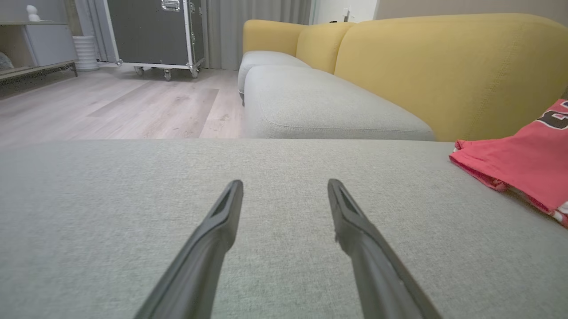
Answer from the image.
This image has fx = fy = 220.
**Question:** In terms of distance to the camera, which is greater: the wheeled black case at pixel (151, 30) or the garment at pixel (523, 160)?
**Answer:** wheeled black case

